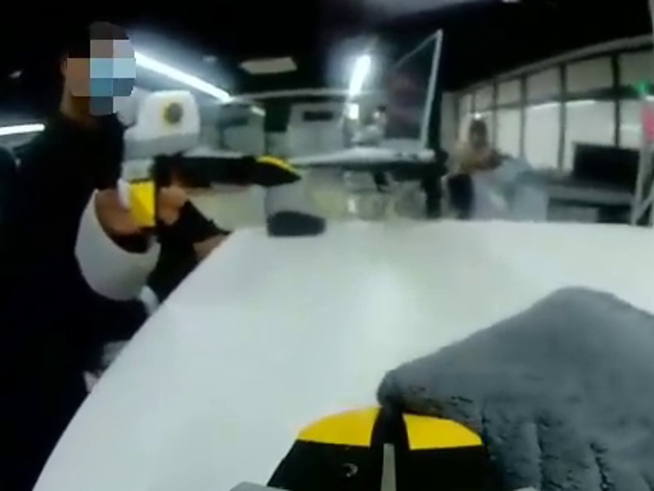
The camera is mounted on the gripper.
Depth of the surface at <651, 216> from the viewer (centimetres)?
Answer:
Seen from the camera, the surface at <651, 216> lies at a depth of 153.2 centimeters.
Distance of the surface at <425, 222> from the lens (centimetres)?
Answer:
Judging by eye, the surface at <425, 222> is 59.5 centimeters from the camera.
Nearer to camera: the surface at <217, 175>, or the surface at <416, 78>?
Answer:
Measured from the camera, the closer of the surface at <217, 175> and the surface at <416, 78> is the surface at <217, 175>.
How far does the surface at <233, 409> lie from the point of view of this shot (centimetres)?
Answer:
In camera coordinates, the surface at <233, 409> has a depth of 16.9 centimeters.
How far is the surface at <255, 233> from where the picture was taken (centimetres)?
Answer:
The surface at <255, 233> is at a depth of 55.8 centimeters.
Give me the range from the camera to the surface at <581, 107>. Give it in centimetres.
Answer:
The surface at <581, 107> appears at a camera distance of 284.8 centimeters.
Report the point-to-point distance between the surface at <416, 78> and the surface at <217, 175>. Give it in centimetres.
Answer:
Taking depth into account, the surface at <416, 78> and the surface at <217, 175> are 47.4 centimeters apart.
